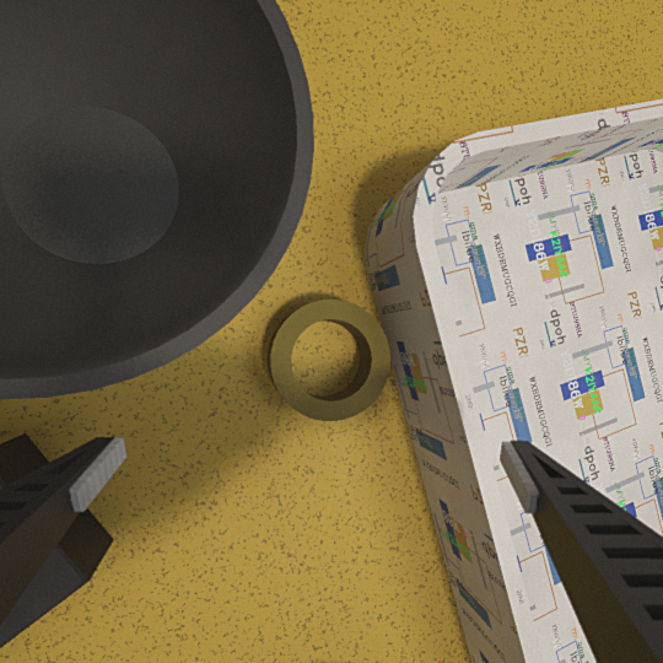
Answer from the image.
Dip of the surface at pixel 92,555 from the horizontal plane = 90°
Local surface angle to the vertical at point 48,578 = 90°
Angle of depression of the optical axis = 78°
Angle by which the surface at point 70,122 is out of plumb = 90°
